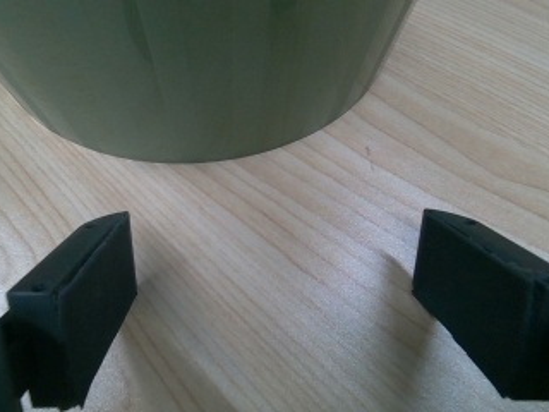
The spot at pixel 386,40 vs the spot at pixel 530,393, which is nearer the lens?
The spot at pixel 530,393.
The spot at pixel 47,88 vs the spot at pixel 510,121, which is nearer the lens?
The spot at pixel 47,88.
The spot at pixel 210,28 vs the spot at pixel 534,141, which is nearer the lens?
The spot at pixel 210,28.
